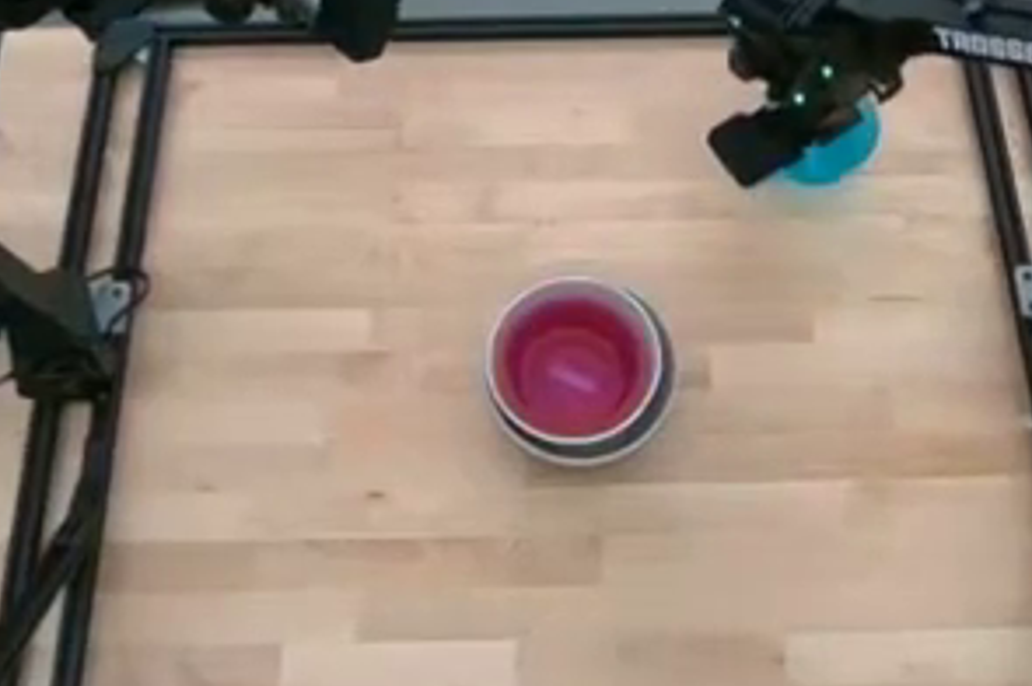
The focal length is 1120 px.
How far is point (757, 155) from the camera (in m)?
0.96
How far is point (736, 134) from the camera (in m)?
0.96
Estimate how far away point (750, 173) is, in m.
0.95
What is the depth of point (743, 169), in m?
0.95
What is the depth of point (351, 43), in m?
0.66
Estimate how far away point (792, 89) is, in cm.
94.6
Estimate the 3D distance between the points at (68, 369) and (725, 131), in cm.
58.8
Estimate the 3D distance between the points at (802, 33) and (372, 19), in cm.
35.5
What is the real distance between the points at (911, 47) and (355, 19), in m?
0.41
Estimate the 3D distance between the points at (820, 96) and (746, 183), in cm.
10.0
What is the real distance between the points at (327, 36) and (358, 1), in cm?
3.5
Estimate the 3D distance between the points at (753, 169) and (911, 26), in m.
0.20
